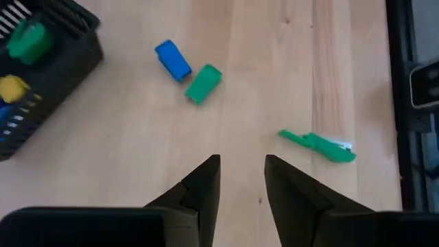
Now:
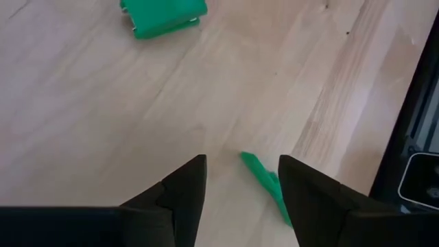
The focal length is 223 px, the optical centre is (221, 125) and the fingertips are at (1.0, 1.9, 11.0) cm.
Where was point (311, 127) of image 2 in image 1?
[317, 96]
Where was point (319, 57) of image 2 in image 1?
[299, 52]
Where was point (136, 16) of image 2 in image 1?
[193, 95]
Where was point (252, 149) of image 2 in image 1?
[285, 126]
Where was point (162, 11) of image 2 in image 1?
[203, 86]
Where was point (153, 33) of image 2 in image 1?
[203, 98]
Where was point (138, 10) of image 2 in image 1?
[193, 92]
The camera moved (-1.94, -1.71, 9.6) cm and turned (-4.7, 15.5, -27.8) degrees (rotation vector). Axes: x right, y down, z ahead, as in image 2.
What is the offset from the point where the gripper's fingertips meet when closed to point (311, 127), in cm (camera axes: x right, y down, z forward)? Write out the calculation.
Same point in image 1: (317, 96)
Lens distortion: small
Without the rotation = (317, 96) rotated by (4.7, -15.5, 27.8) degrees = (260, 112)
Shift in x = 260 - 311 = -51 px
Pixels from centre = 260 - 221 = 39 px
Depth = (focal length * move right - pixels from centre * move ahead) / shift = (223 * (-1.94) - 39 * 9.6) / (-51) = (-432.62 - 374.4) / (-51) = -807.02 / (-51) = 15.8 cm
Right of the camera = (x - centre x) * depth / focal length = (311 - 221) * 15.8 / 223 = 6.4 cm
Down from the camera = (y - centre y) * depth / focal length = (127 - 125) * 15.8 / 223 = 0.1 cm
Offset = (right, down, depth) - fingertips = (6.4, 0.1, 15.8) - (1.0, 1.9, 11.0) = (5.4, -1.8, 4.8) cm
Between the fingers? no
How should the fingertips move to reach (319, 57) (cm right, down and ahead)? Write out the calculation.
Same point in image 1: (299, 52)
Lens distortion: small
Without the rotation = (299, 52) rotated by (4.7, -15.5, 27.8) degrees = (266, 67)
Shift in x = 266 - 319 = -53 px
Pixels from centre = 266 - 221 = 45 px
Depth = (focal length * move right - pixels from centre * move ahead) / shift = (223 * (-1.94) - 45 * 9.6) / (-53) = (-432.62 - 432) / (-53) = -864.62 / (-53) = 16.3 cm
Right of the camera = (x - centre x) * depth / focal length = (319 - 221) * 16.3 / 223 = 7.2 cm
Down from the camera = (y - centre y) * depth / focal length = (57 - 125) * 16.3 / 223 = -5.0 cm
Offset = (right, down, depth) - fingertips = (7.2, -5.0, 16.3) - (1.0, 1.9, 11.0) = (6.2, -6.9, 5.3) cm
Between the fingers? no
